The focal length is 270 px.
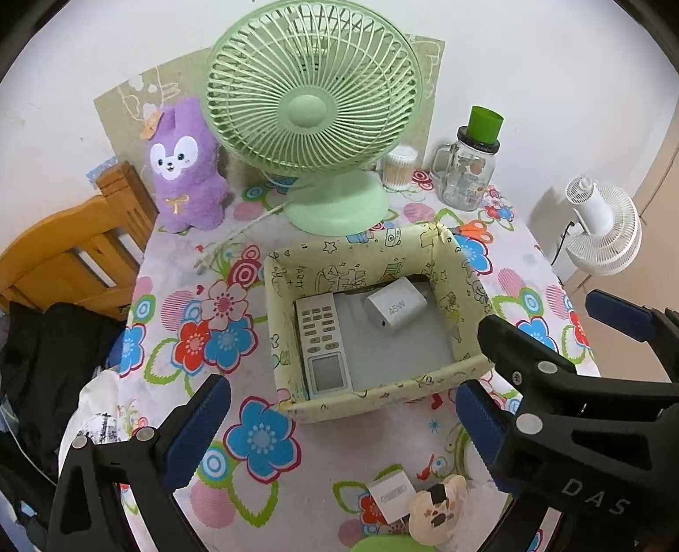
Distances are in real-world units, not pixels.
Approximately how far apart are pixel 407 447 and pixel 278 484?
13.9 centimetres

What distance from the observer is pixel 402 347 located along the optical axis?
0.291m

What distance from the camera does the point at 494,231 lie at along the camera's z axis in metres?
0.417

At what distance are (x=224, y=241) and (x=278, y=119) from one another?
0.779 ft

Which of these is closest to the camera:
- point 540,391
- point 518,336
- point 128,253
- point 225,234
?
point 540,391

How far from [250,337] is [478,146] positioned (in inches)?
16.35

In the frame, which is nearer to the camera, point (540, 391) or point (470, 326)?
point (540, 391)

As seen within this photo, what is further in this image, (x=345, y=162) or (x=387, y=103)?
(x=345, y=162)

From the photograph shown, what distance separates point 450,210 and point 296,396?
0.398m

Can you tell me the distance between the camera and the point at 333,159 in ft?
0.870

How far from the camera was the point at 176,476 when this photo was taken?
55 mm

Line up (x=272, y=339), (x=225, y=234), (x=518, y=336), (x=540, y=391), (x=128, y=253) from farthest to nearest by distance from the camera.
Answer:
(x=128, y=253), (x=225, y=234), (x=272, y=339), (x=518, y=336), (x=540, y=391)

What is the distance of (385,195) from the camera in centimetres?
44.5

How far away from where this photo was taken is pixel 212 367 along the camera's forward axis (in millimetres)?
285

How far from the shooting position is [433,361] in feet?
0.915

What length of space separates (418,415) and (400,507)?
0.338ft

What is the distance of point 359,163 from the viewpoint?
11.58 inches

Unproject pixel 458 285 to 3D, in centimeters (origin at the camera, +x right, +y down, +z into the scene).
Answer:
(12.3, 0.8, 26.2)

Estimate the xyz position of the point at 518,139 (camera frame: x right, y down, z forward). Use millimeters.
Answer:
(414, -331, 475)

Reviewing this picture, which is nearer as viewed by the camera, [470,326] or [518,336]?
[518,336]

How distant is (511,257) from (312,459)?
41.0cm

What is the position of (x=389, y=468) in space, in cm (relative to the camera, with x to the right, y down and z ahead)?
(5.1, 19.3, 22.0)

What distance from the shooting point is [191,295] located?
34.4 cm
